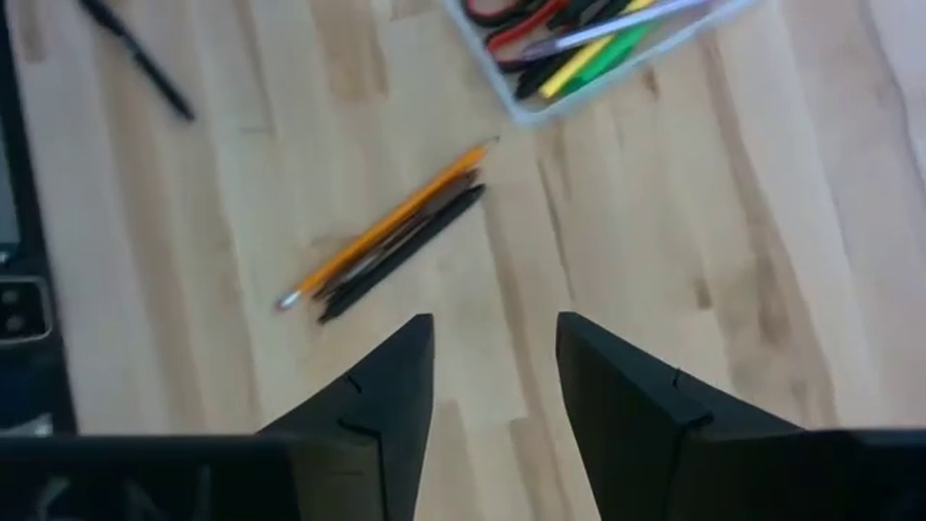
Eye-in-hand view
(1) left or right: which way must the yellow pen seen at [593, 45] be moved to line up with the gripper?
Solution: left
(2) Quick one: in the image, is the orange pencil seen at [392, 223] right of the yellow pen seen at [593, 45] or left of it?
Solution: left
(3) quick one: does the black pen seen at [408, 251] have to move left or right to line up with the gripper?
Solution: right
